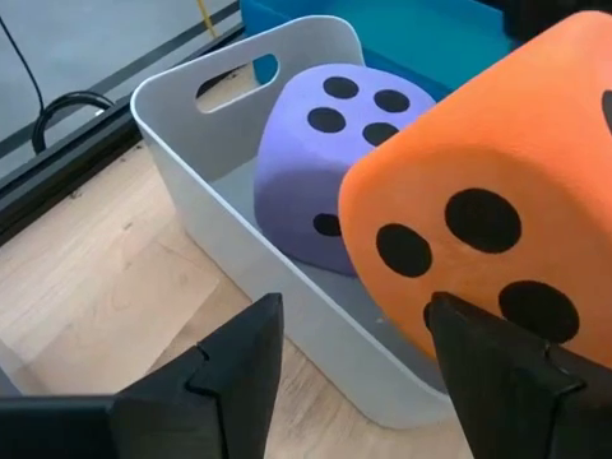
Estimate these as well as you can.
Input: Can you measure point column 327, row 139 to point column 453, row 365?
A: 2in B: 4in C: 7in
Output: B
Input: Tell me how far into the scene the purple die located at column 333, row 145 sits, measured from the camera.
A: 5in B: 2in C: 3in D: 6in
Output: D
Input: Checking: how far is point column 365, row 117 from my camera right now?
A: 7in B: 4in
Output: A
Input: Compute the depth of point column 328, row 330 in camera coordinates.
A: 6in B: 3in
Output: A
